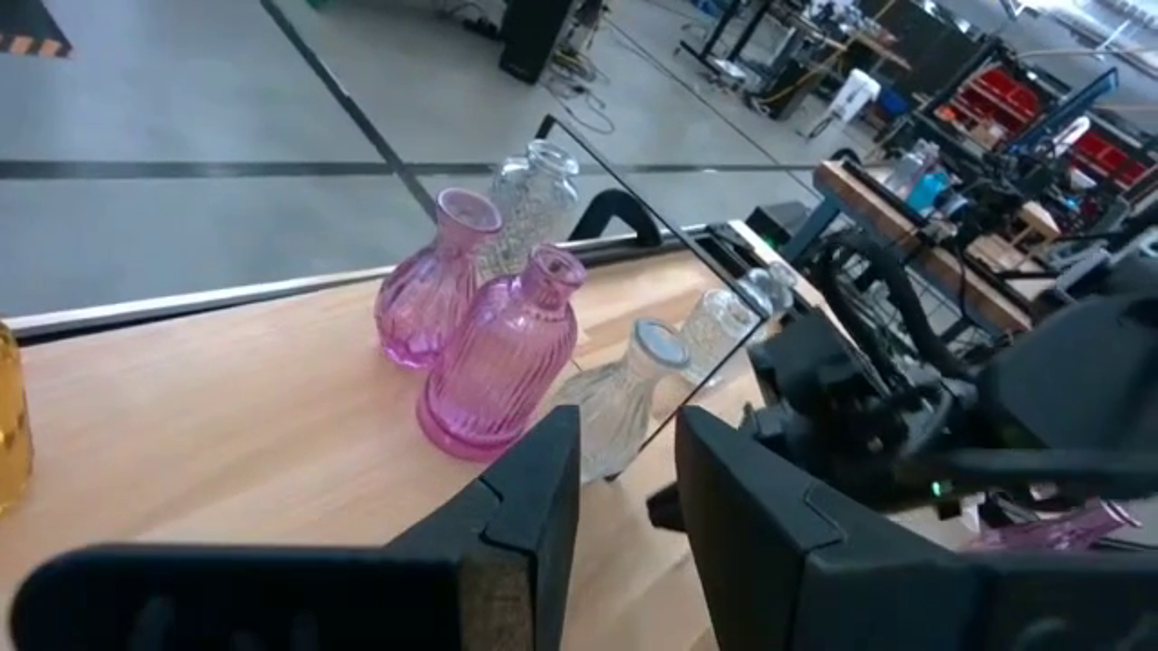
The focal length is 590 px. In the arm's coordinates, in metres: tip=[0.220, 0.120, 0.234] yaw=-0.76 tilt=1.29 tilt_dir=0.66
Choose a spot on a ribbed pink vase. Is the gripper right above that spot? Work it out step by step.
Ribbed pink vase: pixel (503, 358)
Where the gripper would land: below the picture
Gap right in the picture ≈ 0.006 m
Gap up in the picture ≈ 0.155 m
Picture right, in the arm's axes = (cos(yaw), sin(yaw)) = (cos(-0.76), sin(-0.76)) = (0.725, -0.689)
Picture up, in the arm's axes = (-sin(yaw), cos(yaw)) = (0.689, 0.725)
Move = gap right × picture right + gap up × picture up = 0.006 × (0.725, -0.689) + 0.155 × (0.689, 0.725) = (0.111, 0.108) m
Goal = tip + move = (0.220, 0.120) + (0.111, 0.108) = (0.331, 0.228) m
Length of the move = √(0.111² + 0.108²) = 0.155 m
Lined up (within 0.02 m)? 0.155 ≥ 0.02, so no
